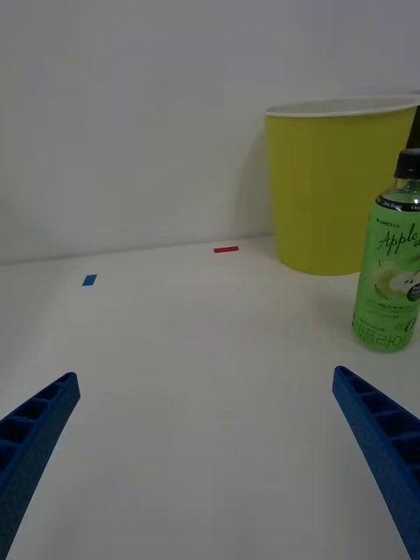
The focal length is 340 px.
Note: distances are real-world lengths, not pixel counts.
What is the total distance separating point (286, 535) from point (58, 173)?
1.985ft

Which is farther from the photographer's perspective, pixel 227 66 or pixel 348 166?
pixel 227 66

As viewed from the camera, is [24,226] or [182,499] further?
[24,226]

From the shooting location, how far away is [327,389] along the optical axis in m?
0.340

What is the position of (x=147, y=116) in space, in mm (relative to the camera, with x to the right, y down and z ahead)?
(-99, -268, 555)

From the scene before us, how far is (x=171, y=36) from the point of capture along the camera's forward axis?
500 mm

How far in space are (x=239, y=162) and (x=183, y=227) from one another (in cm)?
15.9

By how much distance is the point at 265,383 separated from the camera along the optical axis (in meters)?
0.356

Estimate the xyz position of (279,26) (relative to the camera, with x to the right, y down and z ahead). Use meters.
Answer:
(0.104, -0.376, 0.501)

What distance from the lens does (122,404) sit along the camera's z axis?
0.350 meters

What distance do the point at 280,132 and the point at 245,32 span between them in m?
0.189

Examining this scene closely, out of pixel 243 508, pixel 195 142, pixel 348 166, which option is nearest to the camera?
pixel 243 508

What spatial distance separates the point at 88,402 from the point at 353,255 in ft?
1.320

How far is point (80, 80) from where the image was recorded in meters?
0.524

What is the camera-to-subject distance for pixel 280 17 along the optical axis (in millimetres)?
496

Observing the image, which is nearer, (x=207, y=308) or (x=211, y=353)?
(x=211, y=353)

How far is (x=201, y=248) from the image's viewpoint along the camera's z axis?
0.657 m

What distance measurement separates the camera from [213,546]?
0.745ft

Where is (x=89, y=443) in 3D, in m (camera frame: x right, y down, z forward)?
(-0.109, 0.147, 0.311)

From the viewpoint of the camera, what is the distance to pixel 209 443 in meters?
0.300

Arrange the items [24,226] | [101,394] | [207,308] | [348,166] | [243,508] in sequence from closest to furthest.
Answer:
[243,508] < [101,394] < [348,166] < [207,308] < [24,226]

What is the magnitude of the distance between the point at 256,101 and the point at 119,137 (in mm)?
233

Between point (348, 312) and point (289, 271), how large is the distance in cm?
13.0
